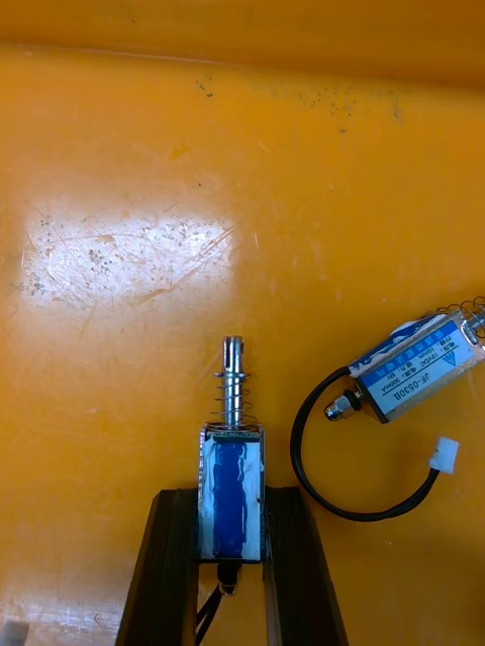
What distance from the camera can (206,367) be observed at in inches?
4.22

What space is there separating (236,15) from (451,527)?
140 mm

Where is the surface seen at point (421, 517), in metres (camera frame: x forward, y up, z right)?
(0.103, -0.054, 0.050)

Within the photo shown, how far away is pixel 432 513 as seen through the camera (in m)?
0.103

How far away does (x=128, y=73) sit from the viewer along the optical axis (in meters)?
0.112

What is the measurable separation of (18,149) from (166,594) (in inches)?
4.57

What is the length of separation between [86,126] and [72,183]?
0.017m

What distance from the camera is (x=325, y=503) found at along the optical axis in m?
0.103

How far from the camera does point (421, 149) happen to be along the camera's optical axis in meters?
0.108

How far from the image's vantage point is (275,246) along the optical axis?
10.8cm

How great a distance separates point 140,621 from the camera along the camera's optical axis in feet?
0.216

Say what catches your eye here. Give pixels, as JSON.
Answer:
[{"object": "black wire", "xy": [374, 516]}]

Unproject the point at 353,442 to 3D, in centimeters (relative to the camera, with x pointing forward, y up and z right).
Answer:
(10.5, -3.4, 3.2)

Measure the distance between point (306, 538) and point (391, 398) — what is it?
36mm

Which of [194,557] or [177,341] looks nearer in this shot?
[194,557]

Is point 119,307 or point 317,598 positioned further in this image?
point 119,307

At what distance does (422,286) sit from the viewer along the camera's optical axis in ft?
0.348
